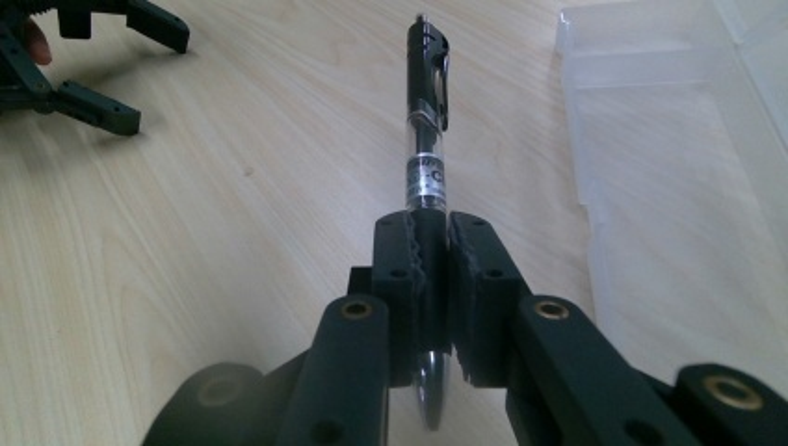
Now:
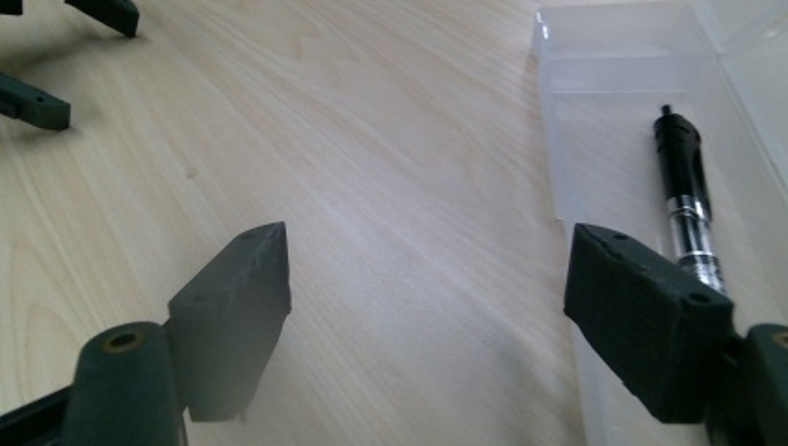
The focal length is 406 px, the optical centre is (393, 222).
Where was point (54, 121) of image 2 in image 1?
[128, 128]
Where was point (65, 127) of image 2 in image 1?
[135, 132]
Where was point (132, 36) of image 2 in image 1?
[183, 52]
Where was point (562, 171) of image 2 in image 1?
[585, 161]
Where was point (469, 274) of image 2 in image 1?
hidden
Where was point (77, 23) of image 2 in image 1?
[134, 43]
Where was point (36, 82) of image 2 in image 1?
[111, 95]
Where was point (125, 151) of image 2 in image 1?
[189, 154]
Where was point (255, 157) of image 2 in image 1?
[304, 155]
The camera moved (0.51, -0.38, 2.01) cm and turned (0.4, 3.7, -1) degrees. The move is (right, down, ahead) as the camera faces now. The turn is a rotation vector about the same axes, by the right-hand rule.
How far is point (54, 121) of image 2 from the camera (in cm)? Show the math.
In image 1: (128, 128)
Lens distortion: small
Without the rotation = (128, 128) rotated by (-0.4, -3.7, 1) degrees = (91, 122)
Parallax in x = 91 − 54 = 37 px
Pixels from centre = 91 − 393 = -302 px
Depth = (focal length × move right − pixels from centre × move ahead) ÷ parallax = (406 × 0.51 − (-302) × 2.01) ÷ 37 = (207.06 − (-607.02)) ÷ 37 = 814.08 ÷ 37 = 22.0 cm
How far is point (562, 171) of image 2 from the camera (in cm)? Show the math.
In image 1: (585, 161)
Lens distortion: small
Without the rotation = (585, 161) rotated by (-0.4, -3.7, 1) degrees = (555, 169)
Parallax in x = 555 − 562 = -7 px, too small to triangulate
Depth by eye ≈ 17.3 cm
